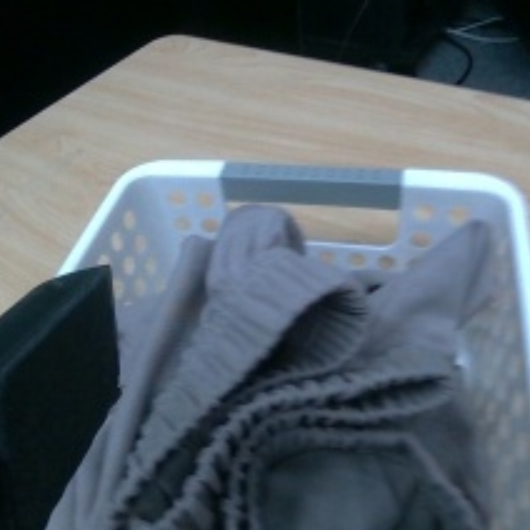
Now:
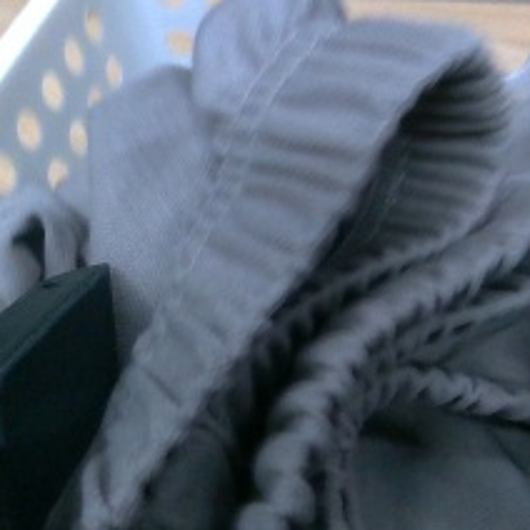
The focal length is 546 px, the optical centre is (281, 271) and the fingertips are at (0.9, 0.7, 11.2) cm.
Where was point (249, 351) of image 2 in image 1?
[210, 414]
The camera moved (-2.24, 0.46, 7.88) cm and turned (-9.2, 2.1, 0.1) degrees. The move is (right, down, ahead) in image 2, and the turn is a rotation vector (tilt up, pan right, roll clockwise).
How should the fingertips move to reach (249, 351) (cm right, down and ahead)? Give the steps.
In image 1: (210, 414)
Lens distortion: small
Corrected for the turn = (210, 414) rotated by (9.2, -2.1, -0.1) degrees = (192, 324)
Parallax in x = 192 - 249 = -57 px
Pixels from centre = 192 - 281 = -89 px
Depth = (focal length * move right - pixels from centre * move ahead) / parallax = (546 * (-2.24) - (-89) * 7.88) / (-57) = (-1223.04 - (-701.32)) / (-57) = -521.72 / (-57) = 9.2 cm
Right of the camera = (x - centre x) * depth / focal length = (249 - 281) * 9.2 / 546 = -0.5 cm
Down from the camera = (y - centre y) * depth / focal length = (351 - 271) * 9.2 / 546 = 1.3 cm
From the fingertips = (right, down, depth) - fingertips = (-0.5, 1.3, 9.2) - (0.9, 0.7, 11.2) = (-1.4, 0.6, -2.0) cm
Between the fingers? yes
